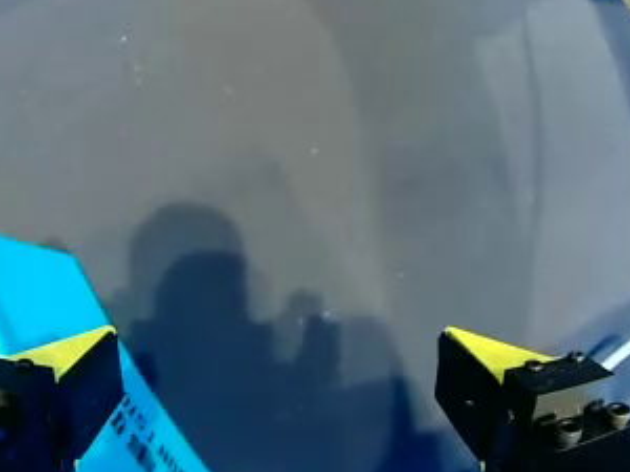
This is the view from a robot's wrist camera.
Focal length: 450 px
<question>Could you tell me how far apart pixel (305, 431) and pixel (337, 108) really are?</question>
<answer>Pixel (305, 431) and pixel (337, 108) are 21.8 centimetres apart.</answer>
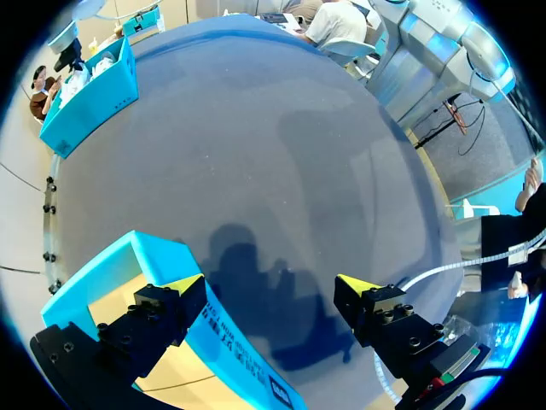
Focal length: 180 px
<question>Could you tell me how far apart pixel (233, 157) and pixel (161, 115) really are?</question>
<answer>Pixel (233, 157) and pixel (161, 115) are 21.0 centimetres apart.</answer>
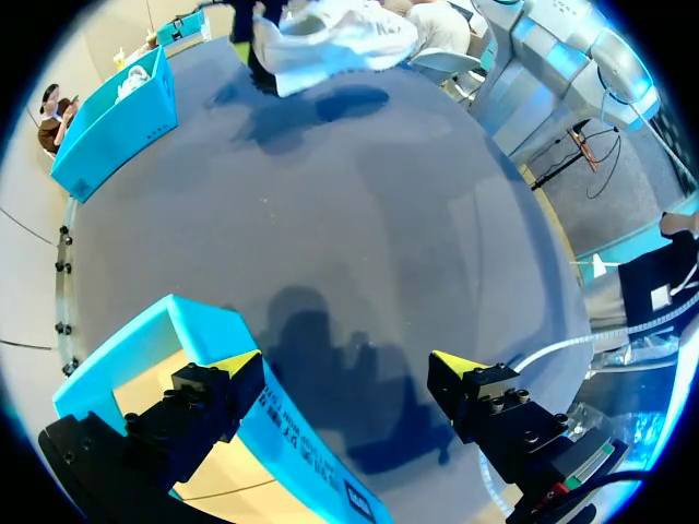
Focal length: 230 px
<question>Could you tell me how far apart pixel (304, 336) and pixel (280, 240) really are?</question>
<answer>Pixel (304, 336) and pixel (280, 240) are 12.3 centimetres apart.</answer>
